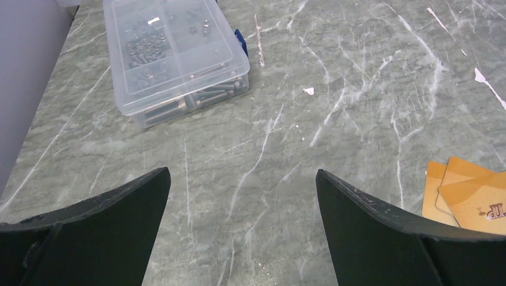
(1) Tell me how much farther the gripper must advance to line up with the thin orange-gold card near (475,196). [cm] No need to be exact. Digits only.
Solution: 2
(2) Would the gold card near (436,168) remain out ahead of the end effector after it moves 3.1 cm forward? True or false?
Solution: true
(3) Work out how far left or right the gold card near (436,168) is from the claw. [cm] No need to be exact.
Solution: right 17
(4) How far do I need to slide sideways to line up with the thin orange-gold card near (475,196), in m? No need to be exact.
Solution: right 0.19
